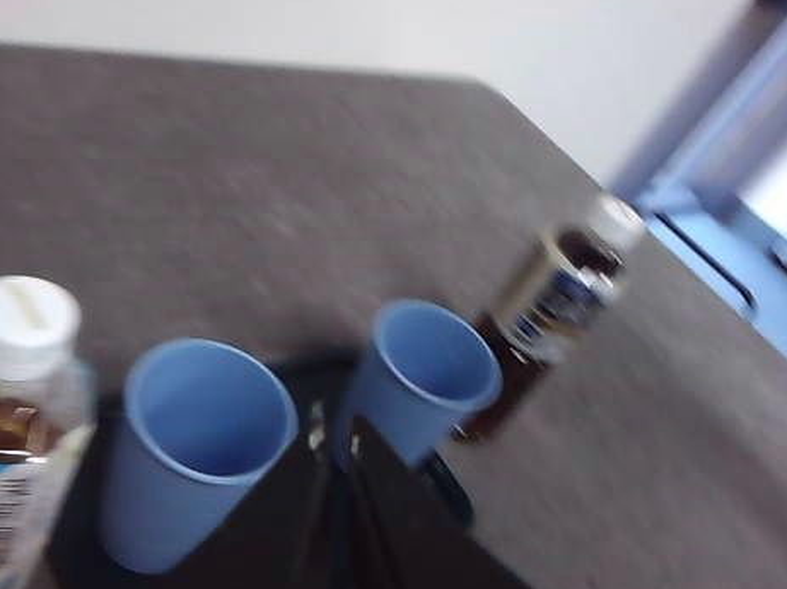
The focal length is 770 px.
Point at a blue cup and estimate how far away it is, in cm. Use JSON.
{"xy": [210, 417], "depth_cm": 42.4}
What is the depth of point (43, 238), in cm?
57.4
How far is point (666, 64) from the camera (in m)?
1.498
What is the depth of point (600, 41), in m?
1.304
